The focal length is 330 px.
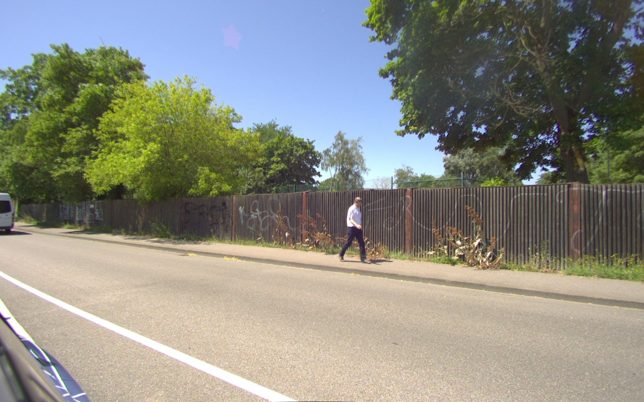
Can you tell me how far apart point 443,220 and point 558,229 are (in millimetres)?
2649

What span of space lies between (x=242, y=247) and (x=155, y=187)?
6.02 m

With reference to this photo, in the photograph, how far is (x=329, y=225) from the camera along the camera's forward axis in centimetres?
1170

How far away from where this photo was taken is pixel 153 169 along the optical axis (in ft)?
53.2

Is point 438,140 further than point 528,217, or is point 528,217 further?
point 438,140

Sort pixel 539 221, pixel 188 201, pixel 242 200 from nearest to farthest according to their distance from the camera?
pixel 539 221 < pixel 242 200 < pixel 188 201

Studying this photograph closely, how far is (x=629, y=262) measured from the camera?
7146mm

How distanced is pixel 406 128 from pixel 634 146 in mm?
8242

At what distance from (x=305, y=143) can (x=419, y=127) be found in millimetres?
54658

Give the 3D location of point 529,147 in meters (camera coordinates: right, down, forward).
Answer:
(11.41, -2.75, 17.96)

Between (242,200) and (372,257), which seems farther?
(242,200)

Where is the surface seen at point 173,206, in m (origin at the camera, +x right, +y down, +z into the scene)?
(-7.56, 0.35, 17.59)

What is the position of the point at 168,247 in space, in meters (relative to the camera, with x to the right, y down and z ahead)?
(-6.12, 1.90, 13.80)

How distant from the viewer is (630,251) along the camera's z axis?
7.20 m

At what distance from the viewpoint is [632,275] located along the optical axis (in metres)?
6.99

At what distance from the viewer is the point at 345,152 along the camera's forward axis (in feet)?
257

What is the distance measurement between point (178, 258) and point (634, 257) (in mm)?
12215

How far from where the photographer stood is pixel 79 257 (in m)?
11.4

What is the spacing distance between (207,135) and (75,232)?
41.8ft

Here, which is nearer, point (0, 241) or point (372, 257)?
point (372, 257)

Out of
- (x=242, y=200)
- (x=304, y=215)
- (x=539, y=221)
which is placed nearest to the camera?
(x=539, y=221)

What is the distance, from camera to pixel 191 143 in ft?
55.1

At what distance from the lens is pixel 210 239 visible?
15.6 meters
